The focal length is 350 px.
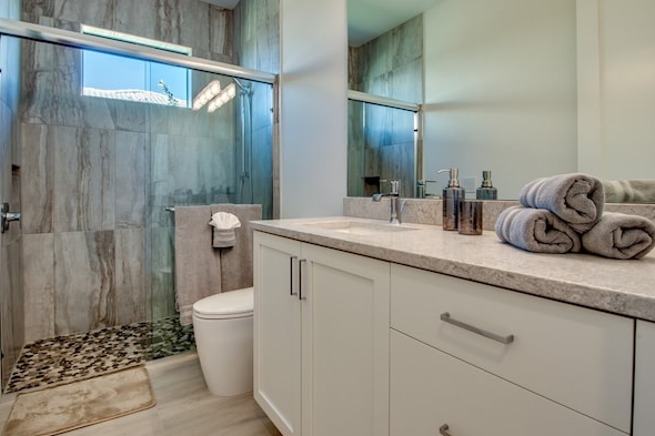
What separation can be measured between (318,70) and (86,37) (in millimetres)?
1235

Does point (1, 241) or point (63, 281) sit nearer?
point (1, 241)

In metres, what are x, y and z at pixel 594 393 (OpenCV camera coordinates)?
(0.37, 0.24, 0.49)

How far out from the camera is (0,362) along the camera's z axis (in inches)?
63.1

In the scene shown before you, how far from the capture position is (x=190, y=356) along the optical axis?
2113mm

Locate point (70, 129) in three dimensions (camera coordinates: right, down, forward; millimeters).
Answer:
(-1825, -629, 2401)

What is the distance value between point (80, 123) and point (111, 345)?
157cm

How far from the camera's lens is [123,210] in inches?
103

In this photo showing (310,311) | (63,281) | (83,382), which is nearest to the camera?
(310,311)

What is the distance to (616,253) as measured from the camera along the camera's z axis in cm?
71

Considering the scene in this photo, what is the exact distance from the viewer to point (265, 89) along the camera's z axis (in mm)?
2419

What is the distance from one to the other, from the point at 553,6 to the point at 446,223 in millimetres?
777

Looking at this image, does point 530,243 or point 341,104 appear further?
point 341,104

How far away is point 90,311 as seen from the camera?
2497 mm

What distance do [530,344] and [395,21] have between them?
1648 millimetres

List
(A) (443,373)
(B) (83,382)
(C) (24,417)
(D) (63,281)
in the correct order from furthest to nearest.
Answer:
(D) (63,281) → (B) (83,382) → (C) (24,417) → (A) (443,373)

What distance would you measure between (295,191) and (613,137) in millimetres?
1585

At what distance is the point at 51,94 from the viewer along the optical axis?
7.68 ft

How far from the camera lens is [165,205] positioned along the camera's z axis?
6.82 ft

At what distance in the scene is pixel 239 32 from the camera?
2.99 meters

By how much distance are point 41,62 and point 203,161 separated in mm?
1324

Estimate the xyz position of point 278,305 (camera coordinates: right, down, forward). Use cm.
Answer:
(-19, 33, 130)

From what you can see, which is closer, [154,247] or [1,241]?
[1,241]
